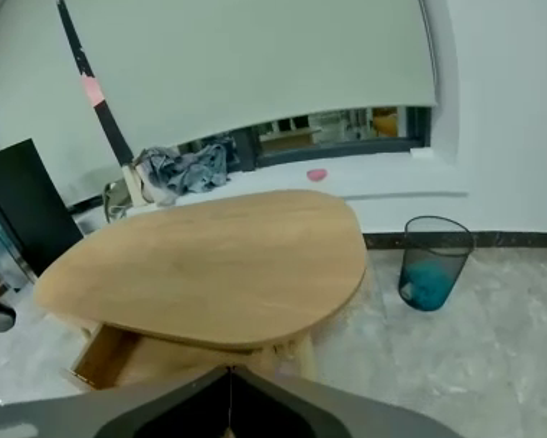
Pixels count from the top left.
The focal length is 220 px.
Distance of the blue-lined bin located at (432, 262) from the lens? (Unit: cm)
64.5
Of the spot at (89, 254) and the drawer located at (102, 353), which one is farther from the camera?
spot at (89, 254)
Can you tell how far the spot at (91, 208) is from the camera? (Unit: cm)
150.6
